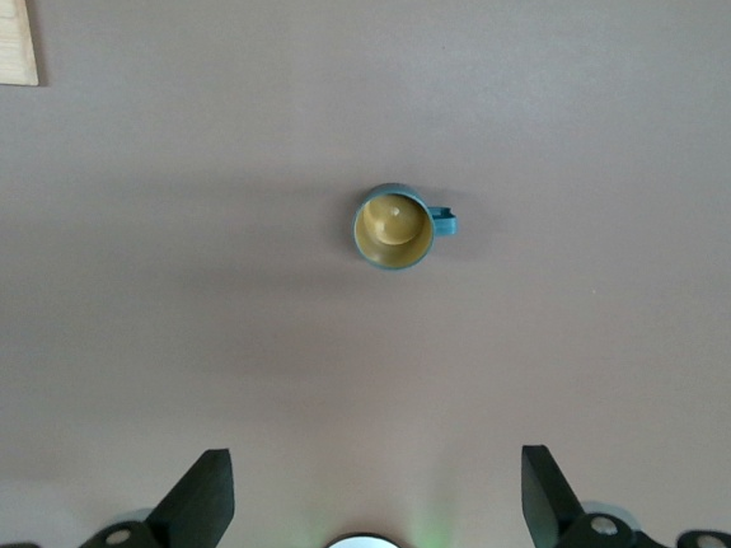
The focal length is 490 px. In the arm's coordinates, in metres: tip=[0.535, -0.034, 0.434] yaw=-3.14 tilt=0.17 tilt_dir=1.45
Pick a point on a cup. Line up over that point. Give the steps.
Cup: at (397, 229)
Spot straight below the gripper: (404, 224)
Gap right in the image ≈ -0.009 m
Gap up in the image ≈ -0.005 m
Image right, in the arm's axes = (cos(yaw), sin(yaw)) = (cos(-3.14), sin(-3.14)) = (-1.000, -0.002)
Image up, in the arm's axes = (-sin(yaw), cos(yaw)) = (0.002, -1.000)
Move = gap right × image right + gap up × image up = -0.009 × (-1.000, -0.002) + (-0.005) × (0.002, -1.000) = (0.009, 0.005) m
New position = tip + move = (0.535, -0.034) + (0.009, 0.005) = (0.544, -0.029) m
Distance to move = √(0.009² + 0.005²) = 0.010 m
Lined up already (within 0.02 m)? 0.010 < 0.02, so yes
